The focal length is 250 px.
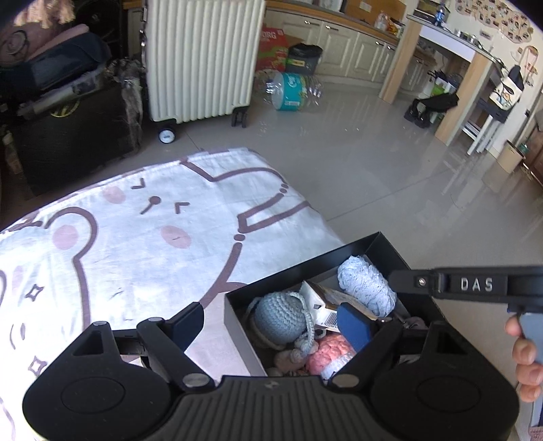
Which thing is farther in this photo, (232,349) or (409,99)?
(409,99)

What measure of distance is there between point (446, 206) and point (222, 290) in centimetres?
93.2

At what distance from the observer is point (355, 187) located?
73.4 cm

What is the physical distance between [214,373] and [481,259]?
93.8 centimetres

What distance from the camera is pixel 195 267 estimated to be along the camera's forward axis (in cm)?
29.1

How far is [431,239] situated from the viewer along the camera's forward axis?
66.6 centimetres

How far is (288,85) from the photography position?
859 millimetres

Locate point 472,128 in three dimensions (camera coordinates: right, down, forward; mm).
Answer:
(1453, -859, 1230)

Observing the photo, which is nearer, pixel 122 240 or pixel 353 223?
pixel 122 240

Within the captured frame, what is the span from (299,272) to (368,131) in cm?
105.8

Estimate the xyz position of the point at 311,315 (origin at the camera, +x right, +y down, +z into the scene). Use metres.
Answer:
(0.036, 0.061, 0.217)

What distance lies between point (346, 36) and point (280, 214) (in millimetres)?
1630

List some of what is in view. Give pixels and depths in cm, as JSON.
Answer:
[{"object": "shiny tile floor", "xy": [373, 170], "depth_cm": 82.3}, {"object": "bear-print cloth", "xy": [136, 237], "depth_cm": 30.0}, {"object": "tissue pack", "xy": [322, 307], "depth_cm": 21.0}, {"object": "black box", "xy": [305, 268], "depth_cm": 25.0}, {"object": "bottle pack", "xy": [292, 90], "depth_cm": 87.4}, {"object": "white ribbed suitcase", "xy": [204, 58], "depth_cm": 56.9}]

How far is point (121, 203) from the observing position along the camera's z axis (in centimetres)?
32.5

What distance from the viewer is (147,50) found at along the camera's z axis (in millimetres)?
468

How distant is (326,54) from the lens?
1240 millimetres

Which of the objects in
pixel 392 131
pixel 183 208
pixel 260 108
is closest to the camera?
pixel 183 208

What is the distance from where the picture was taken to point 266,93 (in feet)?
3.058
